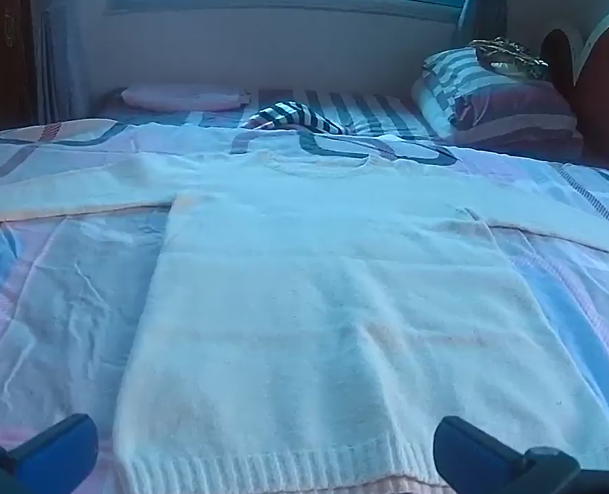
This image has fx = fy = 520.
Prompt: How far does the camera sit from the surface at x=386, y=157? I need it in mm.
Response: approx. 785 mm

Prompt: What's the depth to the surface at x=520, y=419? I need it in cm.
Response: approx. 34.4 cm

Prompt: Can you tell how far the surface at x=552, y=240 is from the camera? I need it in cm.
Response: approx. 61.1 cm

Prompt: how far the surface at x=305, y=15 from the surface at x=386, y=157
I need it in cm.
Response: approx. 166.4 cm

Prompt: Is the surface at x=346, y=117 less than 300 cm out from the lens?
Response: yes

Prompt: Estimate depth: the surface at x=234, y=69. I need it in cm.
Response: approx. 225.2 cm

